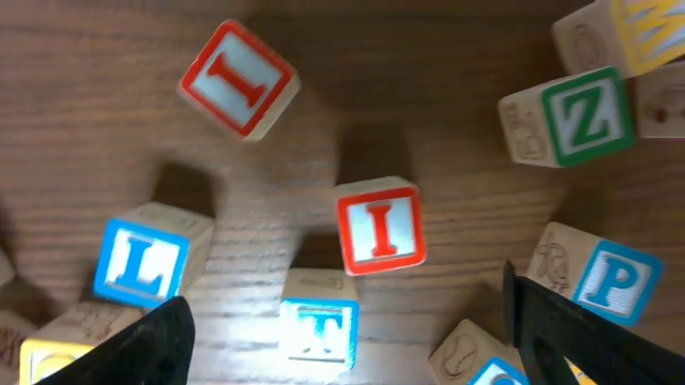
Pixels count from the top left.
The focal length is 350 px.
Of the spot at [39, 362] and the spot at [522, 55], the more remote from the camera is the spot at [522, 55].
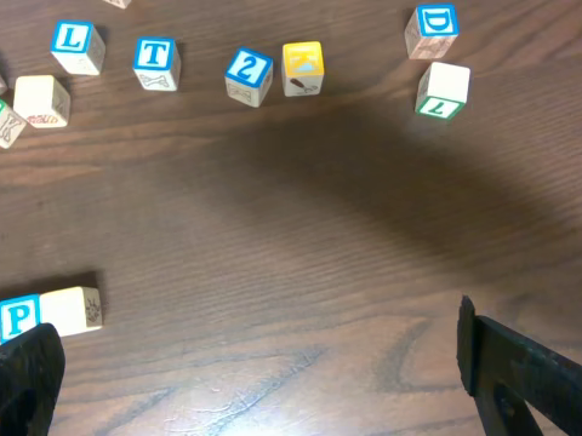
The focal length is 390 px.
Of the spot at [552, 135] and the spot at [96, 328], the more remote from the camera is the spot at [552, 135].
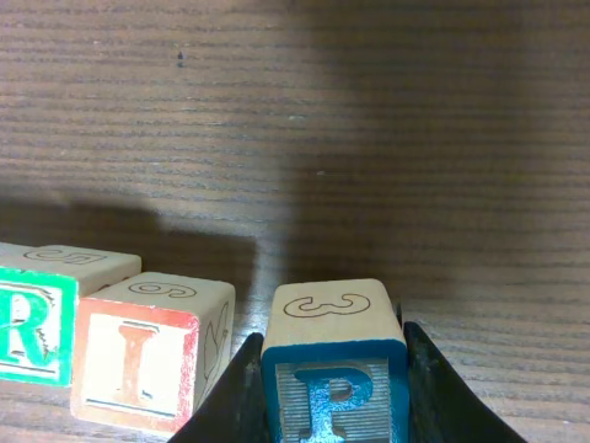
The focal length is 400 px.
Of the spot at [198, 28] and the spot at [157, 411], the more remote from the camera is the spot at [198, 28].
